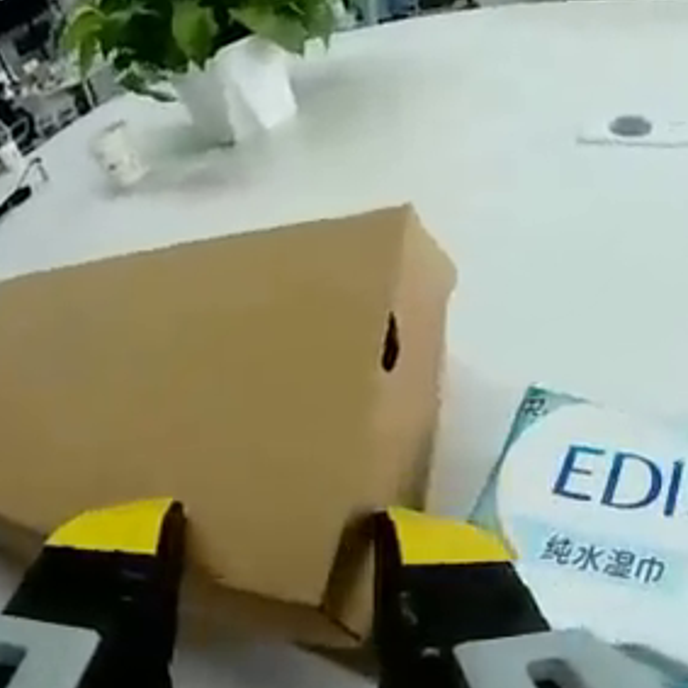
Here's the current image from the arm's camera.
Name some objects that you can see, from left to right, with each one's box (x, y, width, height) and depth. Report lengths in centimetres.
1. white chair: [22, 90, 56, 51], 534.7 cm
2. small white cup: [90, 122, 58, 68], 67.0 cm

